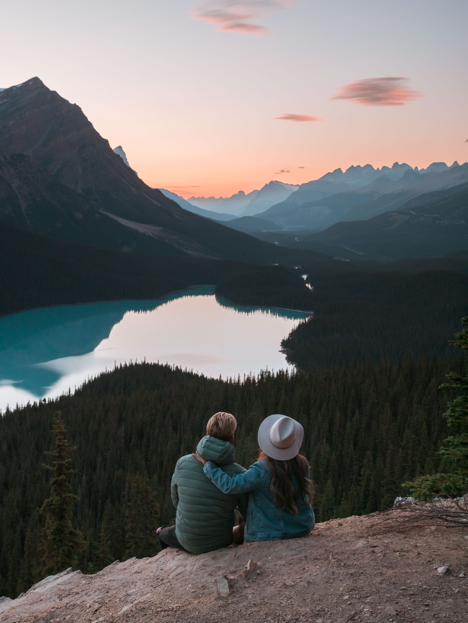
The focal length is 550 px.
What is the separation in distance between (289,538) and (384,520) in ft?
6.41

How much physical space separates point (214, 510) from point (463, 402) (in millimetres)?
6298

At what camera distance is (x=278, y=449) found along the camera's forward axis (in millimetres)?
8070

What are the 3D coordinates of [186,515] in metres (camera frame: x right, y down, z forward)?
(-0.78, 3.33, 8.96)

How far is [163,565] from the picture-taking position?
9438 mm

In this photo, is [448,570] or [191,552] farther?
[191,552]

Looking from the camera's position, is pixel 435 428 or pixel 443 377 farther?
pixel 443 377

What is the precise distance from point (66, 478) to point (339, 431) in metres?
33.8

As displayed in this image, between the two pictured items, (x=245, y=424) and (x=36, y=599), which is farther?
(x=245, y=424)

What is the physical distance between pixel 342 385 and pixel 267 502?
54.5 m

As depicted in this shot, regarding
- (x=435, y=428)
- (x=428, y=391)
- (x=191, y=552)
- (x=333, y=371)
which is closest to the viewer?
(x=191, y=552)

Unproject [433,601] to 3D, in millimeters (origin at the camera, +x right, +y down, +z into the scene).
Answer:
(2467, 3592, 6781)

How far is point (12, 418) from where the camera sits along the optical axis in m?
61.4

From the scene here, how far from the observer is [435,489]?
476 inches

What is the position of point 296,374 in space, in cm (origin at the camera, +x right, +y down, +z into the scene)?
(828, 831, 7231)

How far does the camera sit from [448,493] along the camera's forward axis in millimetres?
11766

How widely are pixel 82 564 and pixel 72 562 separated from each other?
6948 millimetres

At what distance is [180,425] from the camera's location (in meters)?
56.0

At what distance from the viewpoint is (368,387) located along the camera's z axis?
6003cm

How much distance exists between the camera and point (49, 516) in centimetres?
2198

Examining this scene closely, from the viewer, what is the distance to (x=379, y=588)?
7.20 metres

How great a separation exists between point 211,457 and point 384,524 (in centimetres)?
362

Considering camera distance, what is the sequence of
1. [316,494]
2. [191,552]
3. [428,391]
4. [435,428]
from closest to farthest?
[191,552], [316,494], [435,428], [428,391]
